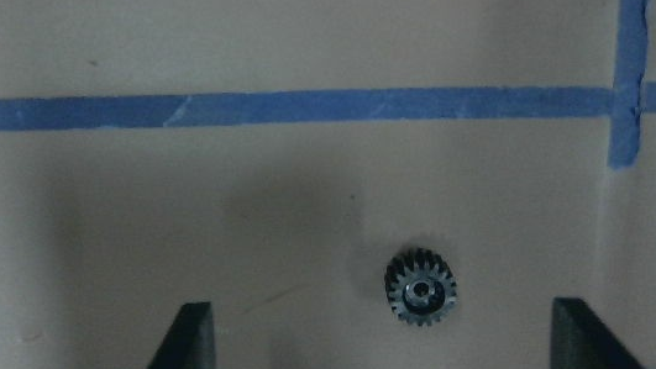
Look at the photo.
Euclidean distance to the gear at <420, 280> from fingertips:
24 millimetres
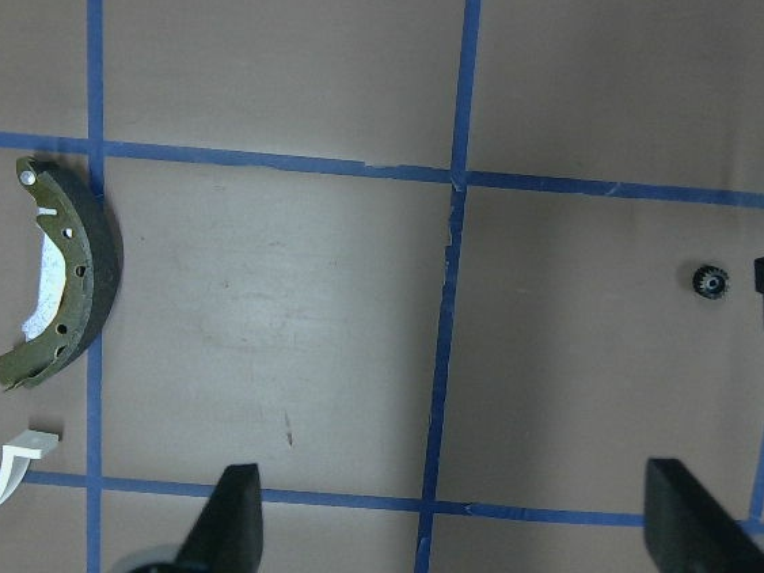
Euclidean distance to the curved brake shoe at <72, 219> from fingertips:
325 millimetres
